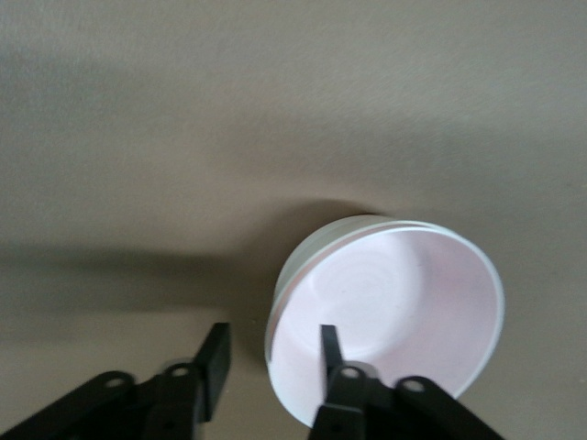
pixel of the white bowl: (316,246)
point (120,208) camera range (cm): 17
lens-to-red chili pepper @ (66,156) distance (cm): no red chili pepper in this image
